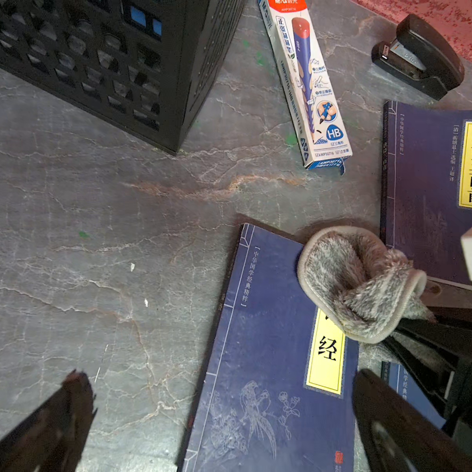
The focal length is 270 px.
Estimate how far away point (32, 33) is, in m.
0.171
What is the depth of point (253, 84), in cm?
27.7
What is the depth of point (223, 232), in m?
0.240
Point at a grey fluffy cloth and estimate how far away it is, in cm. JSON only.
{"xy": [354, 283], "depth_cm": 23.1}
